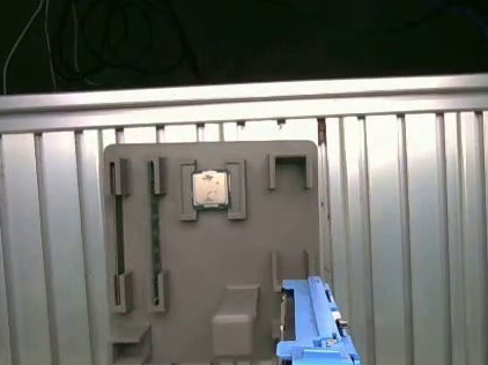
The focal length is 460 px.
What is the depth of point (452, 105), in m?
0.459
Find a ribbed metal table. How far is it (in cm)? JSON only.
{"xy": [475, 252], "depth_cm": 46.6}
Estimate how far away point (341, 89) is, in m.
0.454
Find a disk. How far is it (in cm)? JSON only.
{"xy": [313, 362], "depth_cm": 13.4}
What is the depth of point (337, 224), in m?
0.459
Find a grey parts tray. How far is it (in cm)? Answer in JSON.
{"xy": [215, 275], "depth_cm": 44.9}
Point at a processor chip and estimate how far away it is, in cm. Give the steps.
Location: (211, 188)
Edges: (210, 170), (210, 208)
Span in the image = 208 − 170 = 38 px
Actual span ≈ 3.6 cm
Depth = focal length × actual span / span in the image = 460 × 3.6 / 38 = 43.6 cm
